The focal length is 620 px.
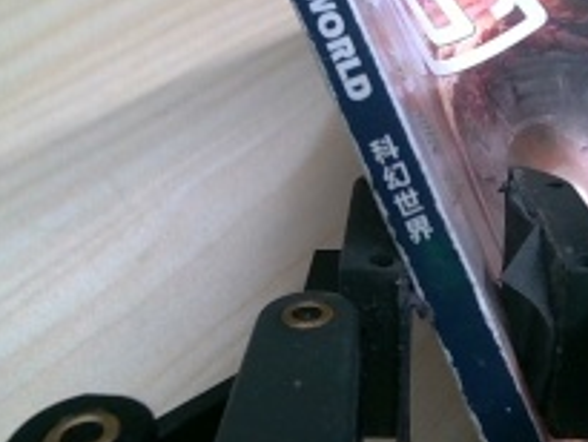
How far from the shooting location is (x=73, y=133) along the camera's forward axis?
0.207m

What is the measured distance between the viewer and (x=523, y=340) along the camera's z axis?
0.082 metres

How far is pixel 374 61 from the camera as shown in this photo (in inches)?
2.94

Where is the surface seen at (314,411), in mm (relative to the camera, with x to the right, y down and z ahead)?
(2, 18, 60)

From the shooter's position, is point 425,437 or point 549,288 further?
point 425,437

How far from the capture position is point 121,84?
0.220m

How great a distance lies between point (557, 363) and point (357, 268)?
2.8 centimetres

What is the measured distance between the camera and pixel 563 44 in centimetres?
17.5

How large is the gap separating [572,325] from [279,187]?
14.0 cm

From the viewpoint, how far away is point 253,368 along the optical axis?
0.219ft

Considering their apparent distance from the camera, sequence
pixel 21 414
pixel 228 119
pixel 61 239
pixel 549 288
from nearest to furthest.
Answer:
pixel 549 288 → pixel 21 414 → pixel 61 239 → pixel 228 119

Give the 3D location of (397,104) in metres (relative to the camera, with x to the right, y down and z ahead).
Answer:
(0.013, -0.014, 0.075)

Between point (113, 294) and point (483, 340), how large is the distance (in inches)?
5.04

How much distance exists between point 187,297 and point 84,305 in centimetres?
2.6

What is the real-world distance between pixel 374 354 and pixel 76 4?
202 mm

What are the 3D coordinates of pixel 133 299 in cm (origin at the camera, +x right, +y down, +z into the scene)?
(-4.3, 2.1, 18.2)

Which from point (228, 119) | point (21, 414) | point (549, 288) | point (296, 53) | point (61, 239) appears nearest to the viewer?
point (549, 288)

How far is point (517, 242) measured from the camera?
0.095m

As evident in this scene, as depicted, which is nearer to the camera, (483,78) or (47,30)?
(483,78)

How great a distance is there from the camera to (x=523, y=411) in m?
0.075

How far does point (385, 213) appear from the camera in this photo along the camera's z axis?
0.078 metres

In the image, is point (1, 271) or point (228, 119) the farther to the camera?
point (228, 119)

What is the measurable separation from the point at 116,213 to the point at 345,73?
0.133 m
